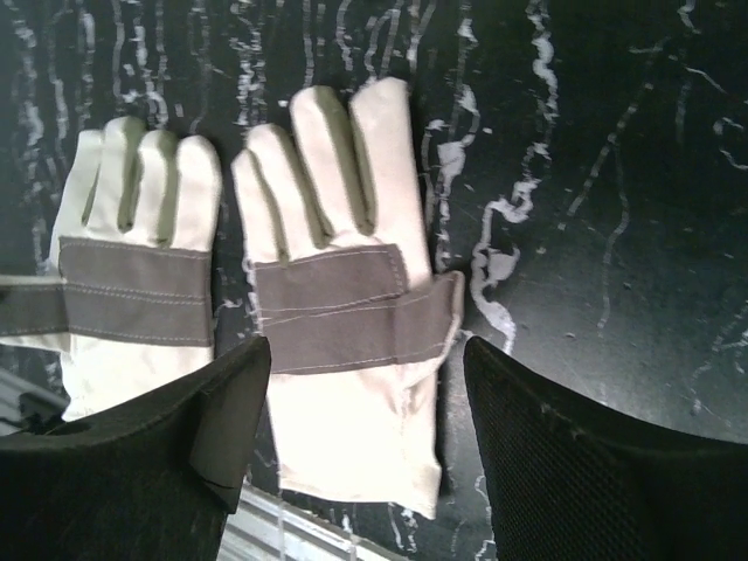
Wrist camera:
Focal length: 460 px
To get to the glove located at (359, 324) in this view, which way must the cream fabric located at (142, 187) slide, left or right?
right
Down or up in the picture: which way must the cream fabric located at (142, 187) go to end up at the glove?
down
